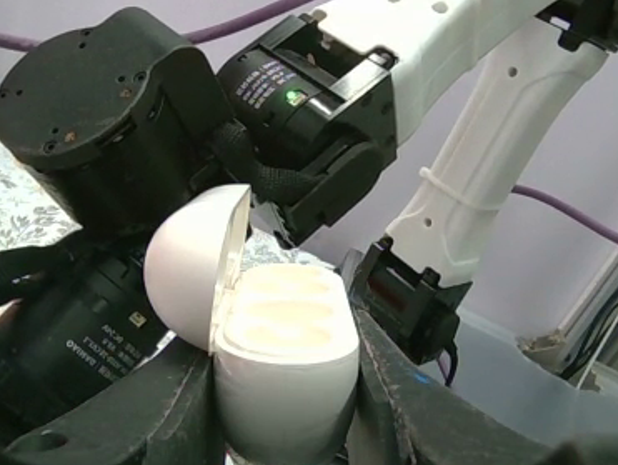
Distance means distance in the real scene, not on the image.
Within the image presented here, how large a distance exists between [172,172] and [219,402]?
0.138 meters

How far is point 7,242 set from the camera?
0.557 metres

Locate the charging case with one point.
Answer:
[287, 370]

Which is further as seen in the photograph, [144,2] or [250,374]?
[144,2]

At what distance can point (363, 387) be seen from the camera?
0.364 feet

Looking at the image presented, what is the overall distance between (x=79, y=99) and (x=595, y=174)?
0.691 meters

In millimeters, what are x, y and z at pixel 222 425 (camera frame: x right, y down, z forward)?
(-14, 32, 106)

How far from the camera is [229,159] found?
9.89 inches

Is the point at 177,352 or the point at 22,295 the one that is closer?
the point at 177,352

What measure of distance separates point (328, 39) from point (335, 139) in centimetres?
5.1

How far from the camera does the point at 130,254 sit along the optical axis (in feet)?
0.832

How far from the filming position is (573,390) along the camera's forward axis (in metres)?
0.774

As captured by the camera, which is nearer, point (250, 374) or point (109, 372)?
point (250, 374)

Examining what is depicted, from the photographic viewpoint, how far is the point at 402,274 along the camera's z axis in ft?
1.644

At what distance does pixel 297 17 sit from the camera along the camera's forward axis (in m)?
0.307

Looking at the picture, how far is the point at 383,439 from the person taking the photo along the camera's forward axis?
0.092 m

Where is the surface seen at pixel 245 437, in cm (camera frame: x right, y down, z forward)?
(-1.0, 3.2, 10.2)

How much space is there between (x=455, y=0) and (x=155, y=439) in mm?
278
